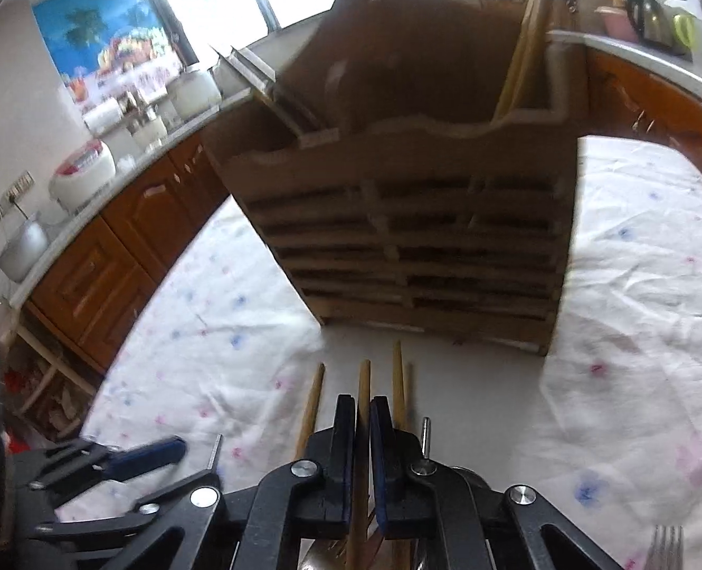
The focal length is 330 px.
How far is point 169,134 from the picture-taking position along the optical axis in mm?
1229

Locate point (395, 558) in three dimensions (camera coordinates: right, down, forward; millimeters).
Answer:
(15, 95, 83)

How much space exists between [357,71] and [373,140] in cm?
2.7

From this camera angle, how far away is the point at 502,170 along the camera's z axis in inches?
3.47

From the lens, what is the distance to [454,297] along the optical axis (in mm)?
142

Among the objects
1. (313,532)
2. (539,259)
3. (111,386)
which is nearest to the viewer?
(313,532)

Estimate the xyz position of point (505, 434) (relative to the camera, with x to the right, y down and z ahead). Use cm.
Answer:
(6.8, 6.4, 12.0)

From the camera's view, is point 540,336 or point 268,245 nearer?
point 540,336

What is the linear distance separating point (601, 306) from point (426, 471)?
0.146 m

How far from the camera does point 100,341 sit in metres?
0.806

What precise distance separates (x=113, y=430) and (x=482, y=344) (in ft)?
0.962

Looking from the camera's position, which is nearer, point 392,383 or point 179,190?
point 392,383

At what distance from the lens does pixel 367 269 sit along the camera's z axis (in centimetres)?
15.2

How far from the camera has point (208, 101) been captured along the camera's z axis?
1422 millimetres

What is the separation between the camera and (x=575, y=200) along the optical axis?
0.083 m

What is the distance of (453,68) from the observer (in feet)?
0.376

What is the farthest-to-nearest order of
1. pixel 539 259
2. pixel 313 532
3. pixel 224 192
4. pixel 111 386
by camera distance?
pixel 224 192, pixel 111 386, pixel 539 259, pixel 313 532

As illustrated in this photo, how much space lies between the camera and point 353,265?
0.153 metres

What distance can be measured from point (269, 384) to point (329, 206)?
0.114m

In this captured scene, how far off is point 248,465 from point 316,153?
0.510ft

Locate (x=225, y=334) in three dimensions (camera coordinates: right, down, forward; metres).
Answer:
(-0.096, 0.036, 0.233)

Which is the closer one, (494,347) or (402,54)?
(402,54)

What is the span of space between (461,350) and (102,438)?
30.0 centimetres
